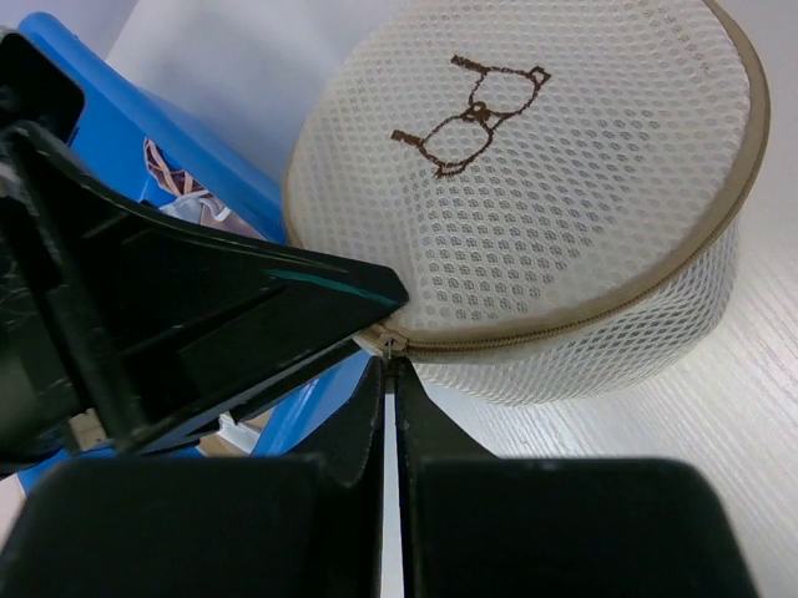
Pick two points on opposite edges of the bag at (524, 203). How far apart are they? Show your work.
Actual size ≈ 14.3 cm
Opposite edges: (283, 203), (743, 203)
Size in pixels = 743 − 283 = 460 px
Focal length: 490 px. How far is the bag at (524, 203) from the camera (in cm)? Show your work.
Distance = focal length × actual size / size in pixels = 490 × 14.3 / 460 = 15.2 cm
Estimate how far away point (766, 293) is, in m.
0.226
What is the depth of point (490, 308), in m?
0.135
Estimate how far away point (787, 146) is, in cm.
22.1
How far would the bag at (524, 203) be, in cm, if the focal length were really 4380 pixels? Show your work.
Distance = focal length × actual size / size in pixels = 4380 × 14.3 / 460 = 136.2 cm
